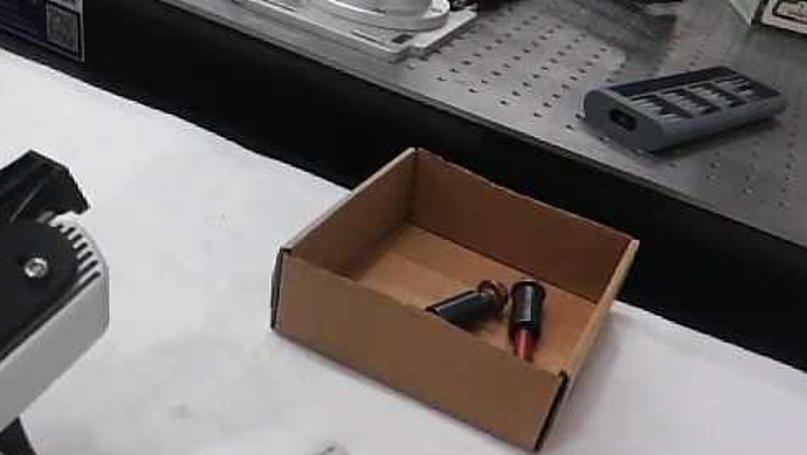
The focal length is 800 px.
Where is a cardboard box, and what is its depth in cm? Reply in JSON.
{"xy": [425, 230], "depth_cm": 52.5}
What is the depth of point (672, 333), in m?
0.498
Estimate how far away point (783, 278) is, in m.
0.516
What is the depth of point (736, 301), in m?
0.534
